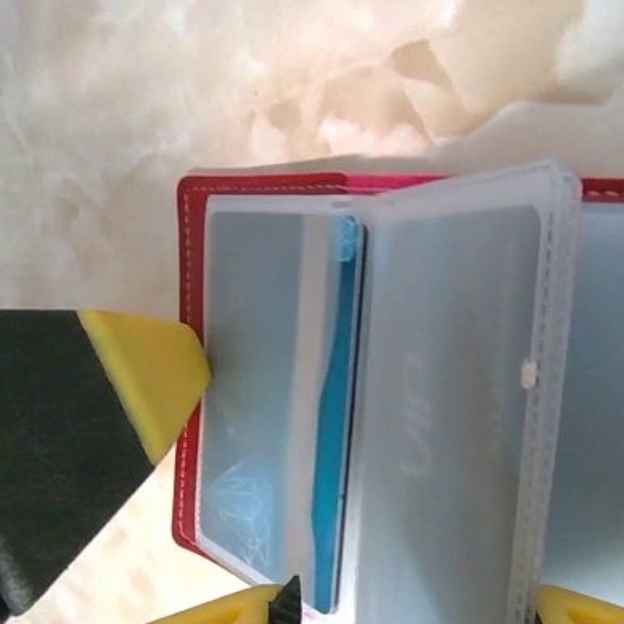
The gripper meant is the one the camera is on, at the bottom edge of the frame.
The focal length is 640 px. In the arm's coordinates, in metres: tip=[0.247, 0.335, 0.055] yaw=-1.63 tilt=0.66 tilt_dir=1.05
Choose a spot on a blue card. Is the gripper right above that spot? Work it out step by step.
Blue card: pixel (341, 418)
Spot straight below the gripper: (436, 590)
Gap right in the image ~ -0.033 m
Gap up in the image ~ 0.020 m
Image right, in the arm's axes = (cos(yaw), sin(yaw)) = (cos(-1.63), sin(-1.63)) = (-0.059, -0.998)
Image up, in the arm's axes = (-sin(yaw), cos(yaw)) = (0.998, -0.059)
Move = gap right * image right + gap up * image up = -0.033 * (-0.059, -0.998) + 0.020 * (0.998, -0.059) = (0.022, 0.032) m
New position = tip + move = (0.247, 0.335) + (0.022, 0.032) = (0.269, 0.367) m
Length of the move = sqrt(0.022**2 + 0.032**2) = 0.039 m
Lined up (within 0.02 m)? 0.039 >= 0.02, so no
